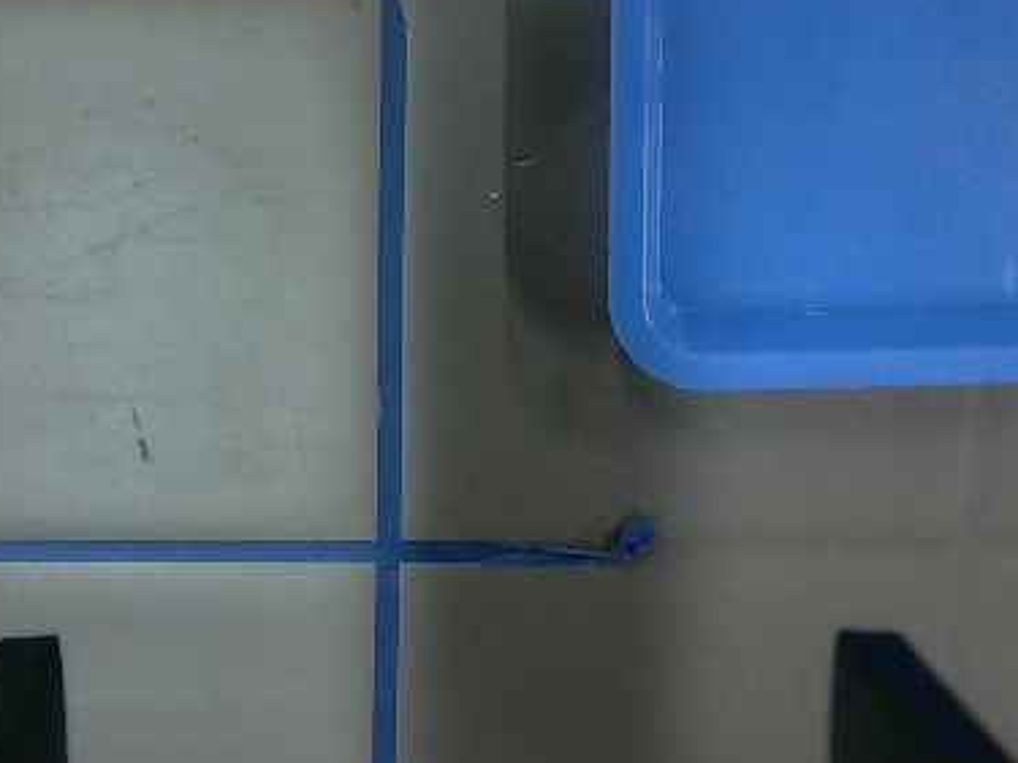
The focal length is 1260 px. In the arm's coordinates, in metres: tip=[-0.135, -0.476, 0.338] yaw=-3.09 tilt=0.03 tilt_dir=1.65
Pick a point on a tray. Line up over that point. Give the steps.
Tray: at (913, 101)
Spot straight below the gripper: (394, 218)
Offset right in the image ≈ 0.204 m
Offset up in the image ≈ 0.043 m
Image right, in the arm's axes = (cos(yaw), sin(yaw)) = (cos(-3.09), sin(-3.09)) = (-0.999, -0.052)
Image up, in the arm's axes = (-sin(yaw), cos(yaw)) = (0.052, -0.999)
Move = offset right × image right + offset up × image up = 0.204 × (-0.999, -0.052) + 0.043 × (0.052, -0.999) = (-0.202, -0.054) m
Target = tip + move = (-0.135, -0.476) + (-0.202, -0.054) = (-0.337, -0.530) m
Distance to move = √((-0.202)² + (-0.054)²) = 0.209 m
Lined up before moving (within 0.02 m)? 0.209 ≥ 0.02, so no
